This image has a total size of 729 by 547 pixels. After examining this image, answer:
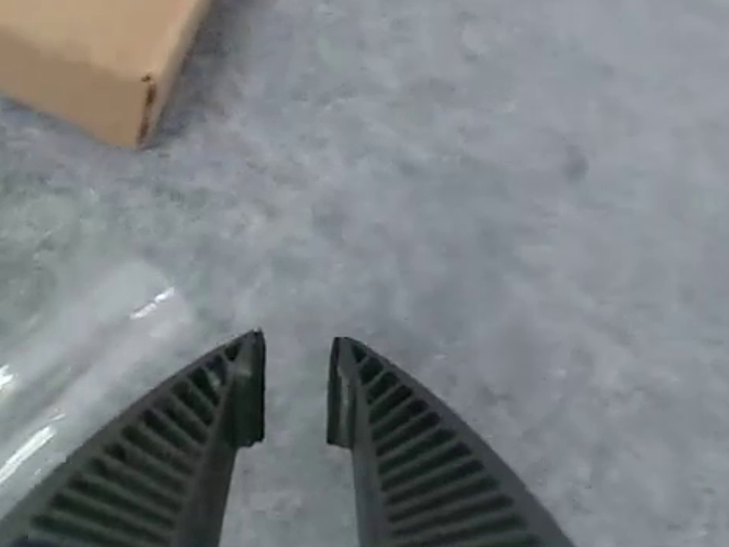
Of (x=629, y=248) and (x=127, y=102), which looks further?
(x=629, y=248)

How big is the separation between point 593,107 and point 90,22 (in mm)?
236

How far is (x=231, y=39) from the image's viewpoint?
11.59 inches

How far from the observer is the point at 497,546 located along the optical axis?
0.281 ft

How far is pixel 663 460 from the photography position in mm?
312

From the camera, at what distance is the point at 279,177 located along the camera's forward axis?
0.930 feet

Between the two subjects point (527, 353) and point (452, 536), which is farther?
point (527, 353)

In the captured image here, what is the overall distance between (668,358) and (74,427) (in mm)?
247

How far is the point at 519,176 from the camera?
0.324 m

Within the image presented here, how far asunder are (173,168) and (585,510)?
208 mm

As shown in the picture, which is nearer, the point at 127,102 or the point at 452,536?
the point at 452,536

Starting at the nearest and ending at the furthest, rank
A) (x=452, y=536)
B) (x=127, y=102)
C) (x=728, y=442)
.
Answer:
(x=452, y=536), (x=127, y=102), (x=728, y=442)

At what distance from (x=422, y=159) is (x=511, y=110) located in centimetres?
5.7

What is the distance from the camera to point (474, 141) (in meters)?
0.322

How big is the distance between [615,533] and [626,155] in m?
0.170

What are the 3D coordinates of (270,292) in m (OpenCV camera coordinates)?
(-0.036, 0.007, 0.269)

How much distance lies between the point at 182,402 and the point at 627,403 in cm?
24.6

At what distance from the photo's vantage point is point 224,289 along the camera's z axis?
10.37 inches

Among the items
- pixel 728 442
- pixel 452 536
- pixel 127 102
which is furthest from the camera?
pixel 728 442

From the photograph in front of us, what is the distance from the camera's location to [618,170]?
34.6cm

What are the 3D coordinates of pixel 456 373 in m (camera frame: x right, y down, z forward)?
(0.036, 0.039, 0.287)

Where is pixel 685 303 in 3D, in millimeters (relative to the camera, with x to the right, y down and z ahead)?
(145, 13, 338)

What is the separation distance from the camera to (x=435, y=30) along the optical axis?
0.334m
